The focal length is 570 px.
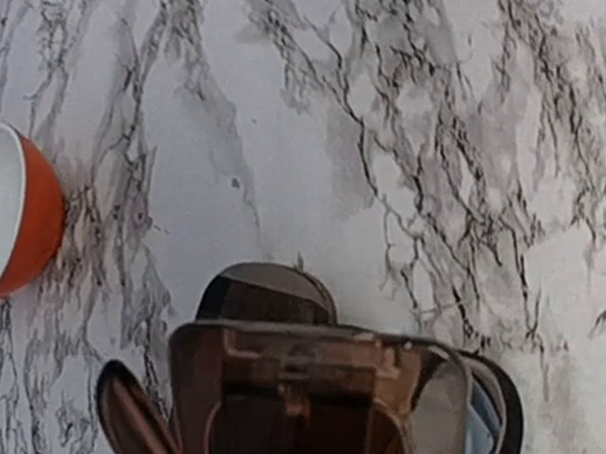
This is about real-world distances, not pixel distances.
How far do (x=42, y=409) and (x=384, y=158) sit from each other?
274mm

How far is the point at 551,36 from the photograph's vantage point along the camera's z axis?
0.22 m

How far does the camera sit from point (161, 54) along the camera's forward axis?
1.101ft

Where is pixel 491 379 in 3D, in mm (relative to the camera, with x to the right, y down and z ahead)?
(61, 48, 171)

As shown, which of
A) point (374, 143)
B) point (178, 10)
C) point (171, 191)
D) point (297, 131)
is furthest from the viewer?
point (178, 10)

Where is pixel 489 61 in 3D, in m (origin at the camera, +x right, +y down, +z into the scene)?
(0.081, -0.074, 0.234)

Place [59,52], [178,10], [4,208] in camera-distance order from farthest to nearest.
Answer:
[59,52]
[4,208]
[178,10]

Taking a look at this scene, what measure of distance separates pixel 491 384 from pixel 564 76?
13.3cm

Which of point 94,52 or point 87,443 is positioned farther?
point 94,52

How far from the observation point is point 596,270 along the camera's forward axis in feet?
0.65

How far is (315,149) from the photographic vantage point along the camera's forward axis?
0.880ft

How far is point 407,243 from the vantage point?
237mm

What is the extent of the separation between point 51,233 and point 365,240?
0.652ft

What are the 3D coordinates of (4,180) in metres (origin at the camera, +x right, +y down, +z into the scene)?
(-0.206, -0.038, 0.356)

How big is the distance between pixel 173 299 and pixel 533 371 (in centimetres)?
18.5

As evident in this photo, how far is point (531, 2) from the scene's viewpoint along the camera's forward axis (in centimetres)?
22.8

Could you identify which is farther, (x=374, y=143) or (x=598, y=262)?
(x=374, y=143)

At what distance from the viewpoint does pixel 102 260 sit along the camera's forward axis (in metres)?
0.33

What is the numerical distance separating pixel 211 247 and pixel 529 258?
157mm

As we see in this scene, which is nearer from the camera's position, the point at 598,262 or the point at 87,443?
the point at 598,262

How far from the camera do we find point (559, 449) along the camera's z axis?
0.622 ft

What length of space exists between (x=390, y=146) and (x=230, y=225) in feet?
0.30

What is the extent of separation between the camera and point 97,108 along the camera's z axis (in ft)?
1.17
